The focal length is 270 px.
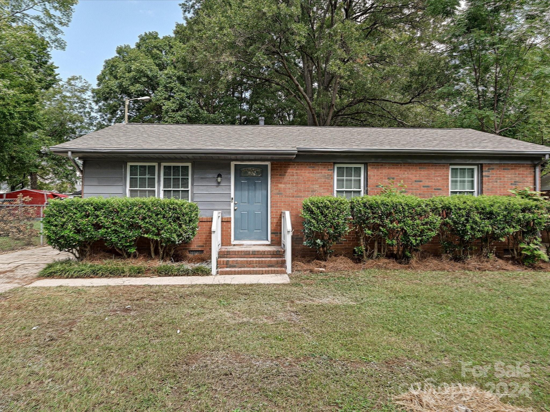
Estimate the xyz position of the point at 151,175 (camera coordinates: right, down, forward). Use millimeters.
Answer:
(-3377, -840, 7453)

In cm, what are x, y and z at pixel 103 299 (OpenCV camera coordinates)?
(-288, 157, 460)

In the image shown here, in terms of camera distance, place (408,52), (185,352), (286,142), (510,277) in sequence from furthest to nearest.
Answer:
(408,52) > (286,142) > (510,277) > (185,352)

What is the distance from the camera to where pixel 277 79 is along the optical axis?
60.1ft

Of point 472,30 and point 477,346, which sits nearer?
point 477,346

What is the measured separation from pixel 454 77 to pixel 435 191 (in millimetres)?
11818

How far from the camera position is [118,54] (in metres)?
21.5

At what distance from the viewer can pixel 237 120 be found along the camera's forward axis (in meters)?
20.4

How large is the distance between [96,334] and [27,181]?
35.2 m

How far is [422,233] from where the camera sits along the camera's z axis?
655cm

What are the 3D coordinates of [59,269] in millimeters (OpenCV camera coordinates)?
(-4725, 1398, 5984)

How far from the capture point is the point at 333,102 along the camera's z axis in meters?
17.3

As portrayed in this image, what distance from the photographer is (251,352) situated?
119 inches

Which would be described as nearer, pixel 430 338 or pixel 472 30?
pixel 430 338

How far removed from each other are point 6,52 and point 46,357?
1822 cm

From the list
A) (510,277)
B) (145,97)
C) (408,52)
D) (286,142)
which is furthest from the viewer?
(408,52)

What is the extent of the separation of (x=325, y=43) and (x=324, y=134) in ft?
26.2

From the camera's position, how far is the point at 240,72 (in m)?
16.6

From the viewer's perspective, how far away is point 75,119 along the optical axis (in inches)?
890

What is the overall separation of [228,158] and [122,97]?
55.2ft

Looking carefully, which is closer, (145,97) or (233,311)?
(233,311)

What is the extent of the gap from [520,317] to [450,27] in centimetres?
1647

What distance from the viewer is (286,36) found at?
49.8ft
